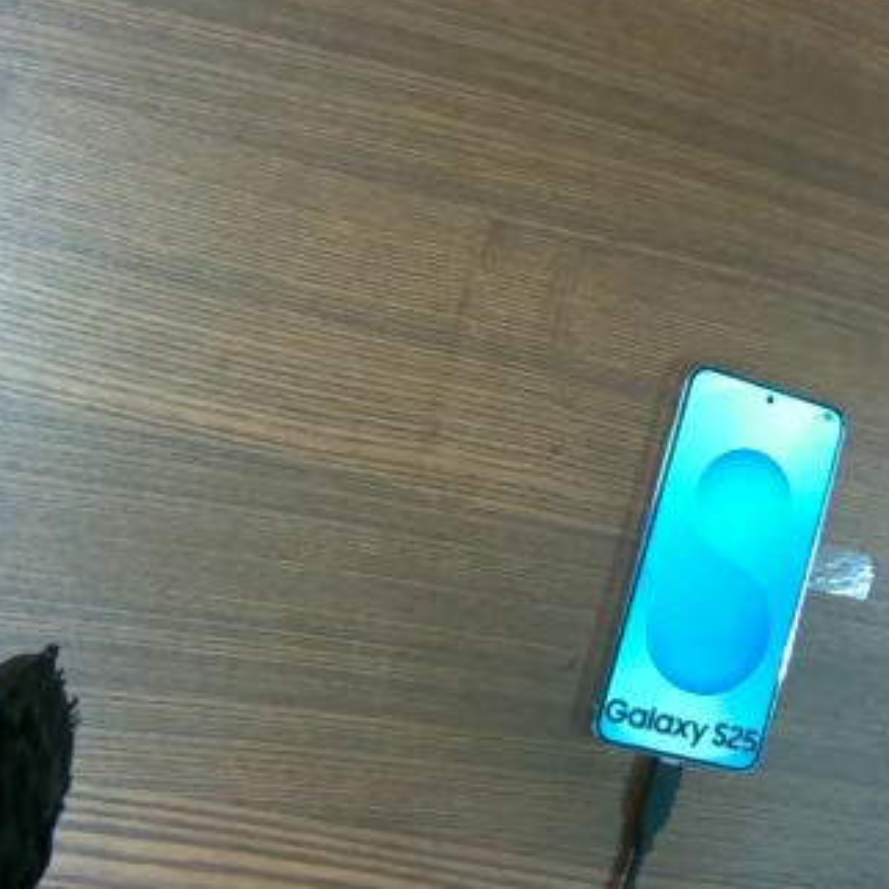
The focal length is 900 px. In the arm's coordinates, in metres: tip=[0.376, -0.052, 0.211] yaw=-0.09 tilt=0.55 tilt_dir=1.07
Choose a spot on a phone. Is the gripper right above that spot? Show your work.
Phone: at (752, 459)
Spot straight below the gripper: (349, 514)
Gap right in the image ≈ 0.152 m
Gap up in the image ≈ 0.019 m
Image right, in the arm's axes = (cos(yaw), sin(yaw)) = (cos(-0.09), sin(-0.09)) = (0.996, -0.090)
Image up, in the arm's axes = (-sin(yaw), cos(yaw)) = (0.090, 0.996)
Move = gap right × image right + gap up × image up = 0.152 × (0.996, -0.090) + 0.019 × (0.090, 0.996) = (0.153, 0.005) m
Goal = tip + move = (0.376, -0.052) + (0.153, 0.005) = (0.529, -0.047) m
Distance to move = √(0.153² + 0.005²) = 0.153 m
Lined up (within 0.02 m)? 0.153 ≥ 0.02, so no
